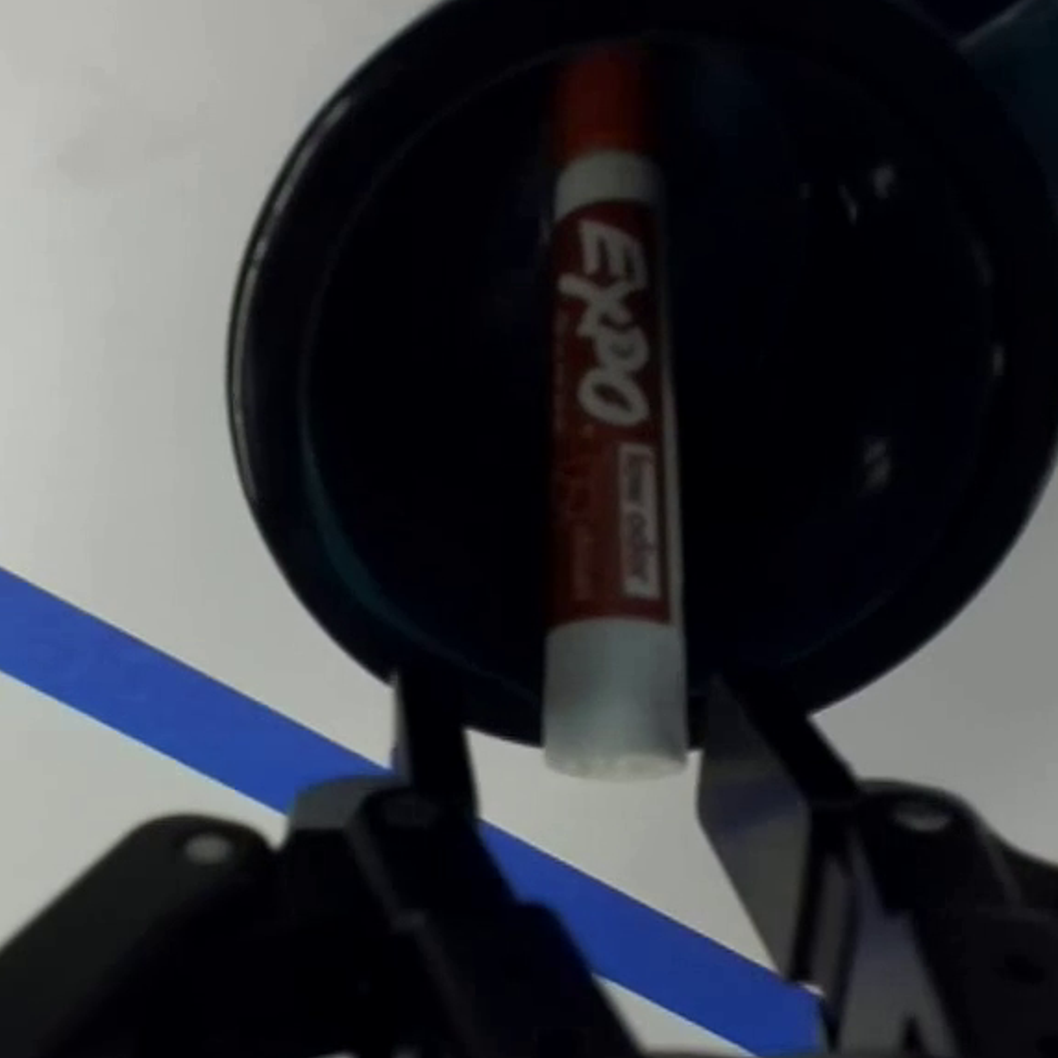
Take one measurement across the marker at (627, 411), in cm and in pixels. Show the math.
Actual size ≈ 1.5 cm
Endpoints: (553, 411), (674, 411)
Size in the image = 674 − 553 = 121 px
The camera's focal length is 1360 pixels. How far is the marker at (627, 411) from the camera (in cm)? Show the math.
Depth = focal length × actual size ÷ size in the image = 1360 × 1.5 ÷ 121 = 16.9 cm
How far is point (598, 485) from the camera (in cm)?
17.3
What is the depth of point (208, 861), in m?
0.12
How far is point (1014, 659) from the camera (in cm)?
28.2
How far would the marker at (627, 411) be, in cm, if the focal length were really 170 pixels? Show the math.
Depth = focal length × actual size ÷ size in the image = 170 × 1.5 ÷ 121 = 2.1 cm
